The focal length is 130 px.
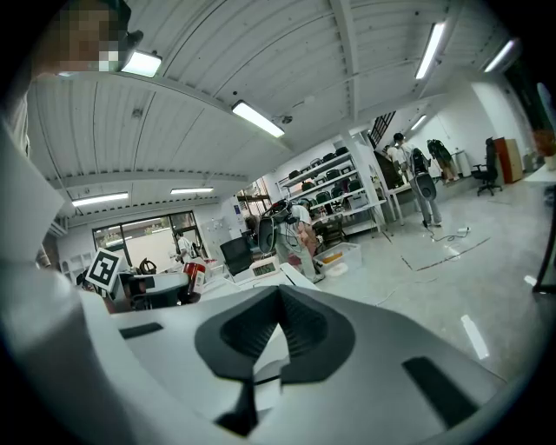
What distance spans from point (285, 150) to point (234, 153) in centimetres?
149.1

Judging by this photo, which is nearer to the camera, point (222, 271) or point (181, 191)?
point (222, 271)

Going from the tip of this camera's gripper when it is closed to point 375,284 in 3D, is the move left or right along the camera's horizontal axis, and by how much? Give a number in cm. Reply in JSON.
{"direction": "right", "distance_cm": 105.8}

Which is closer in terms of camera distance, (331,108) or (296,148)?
(331,108)

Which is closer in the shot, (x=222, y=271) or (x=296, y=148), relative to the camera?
(x=222, y=271)

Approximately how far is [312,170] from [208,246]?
4139 millimetres

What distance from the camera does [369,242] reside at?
2.154m

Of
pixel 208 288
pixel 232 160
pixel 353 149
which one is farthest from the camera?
pixel 232 160

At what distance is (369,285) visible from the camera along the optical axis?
1.179 m

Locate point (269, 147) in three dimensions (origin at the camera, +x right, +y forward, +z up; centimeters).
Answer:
(-21.6, 307.5, 184.9)

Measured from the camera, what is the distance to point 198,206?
4462 millimetres

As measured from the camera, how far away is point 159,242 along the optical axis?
3.450m

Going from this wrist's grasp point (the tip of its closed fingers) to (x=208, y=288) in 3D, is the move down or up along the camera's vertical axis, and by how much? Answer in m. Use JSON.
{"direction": "down", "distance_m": 0.213}

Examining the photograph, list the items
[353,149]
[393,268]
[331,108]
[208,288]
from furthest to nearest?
[353,149], [331,108], [393,268], [208,288]

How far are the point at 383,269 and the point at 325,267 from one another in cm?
74.5

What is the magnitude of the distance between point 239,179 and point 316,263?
3664 millimetres

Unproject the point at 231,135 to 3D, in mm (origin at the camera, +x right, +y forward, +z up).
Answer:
(-902, 2194, 1641)

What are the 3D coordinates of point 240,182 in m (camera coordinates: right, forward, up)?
(-1.330, 4.390, 1.298)

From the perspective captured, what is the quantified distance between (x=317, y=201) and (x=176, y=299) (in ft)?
10.449

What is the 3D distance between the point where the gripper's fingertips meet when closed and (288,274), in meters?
0.475

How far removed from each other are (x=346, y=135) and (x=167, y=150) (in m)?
3.947

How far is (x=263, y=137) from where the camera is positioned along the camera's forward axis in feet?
8.600

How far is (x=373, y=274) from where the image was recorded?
1318 millimetres

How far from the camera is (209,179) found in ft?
10.770

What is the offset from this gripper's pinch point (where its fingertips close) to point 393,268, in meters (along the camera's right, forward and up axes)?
(1.369, 1.086, -0.524)

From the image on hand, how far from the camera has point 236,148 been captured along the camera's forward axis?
8.755 ft

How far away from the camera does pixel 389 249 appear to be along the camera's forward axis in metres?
1.587
